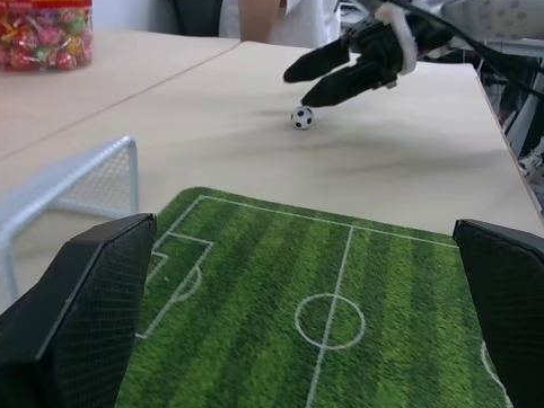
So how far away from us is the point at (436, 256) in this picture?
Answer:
253 millimetres
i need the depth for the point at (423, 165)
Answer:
369 millimetres
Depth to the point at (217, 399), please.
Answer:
165 millimetres
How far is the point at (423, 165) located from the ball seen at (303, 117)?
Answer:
122 millimetres
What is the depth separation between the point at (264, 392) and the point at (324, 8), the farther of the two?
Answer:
1071 millimetres
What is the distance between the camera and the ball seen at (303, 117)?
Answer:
425 millimetres
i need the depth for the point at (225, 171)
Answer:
338 millimetres
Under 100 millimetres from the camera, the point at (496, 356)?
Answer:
Yes
